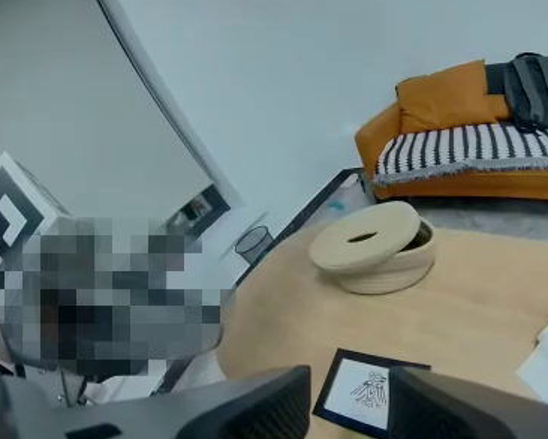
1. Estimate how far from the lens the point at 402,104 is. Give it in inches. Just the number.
44.4
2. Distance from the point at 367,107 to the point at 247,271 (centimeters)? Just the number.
140.4
